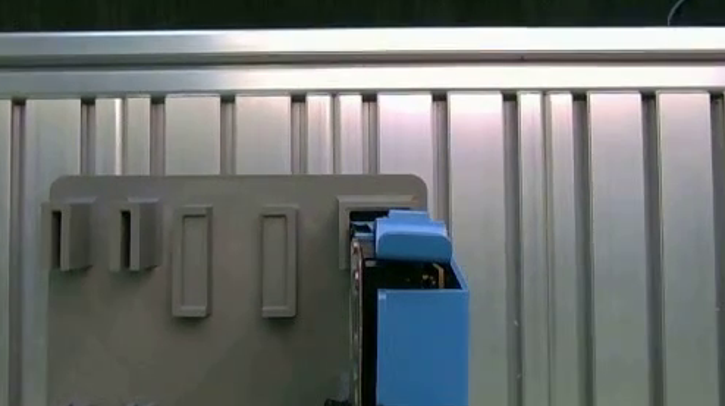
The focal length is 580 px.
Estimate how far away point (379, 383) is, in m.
0.122
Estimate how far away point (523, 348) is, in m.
0.323
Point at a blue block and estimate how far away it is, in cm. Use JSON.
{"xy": [423, 333], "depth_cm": 12.2}
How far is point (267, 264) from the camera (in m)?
0.307
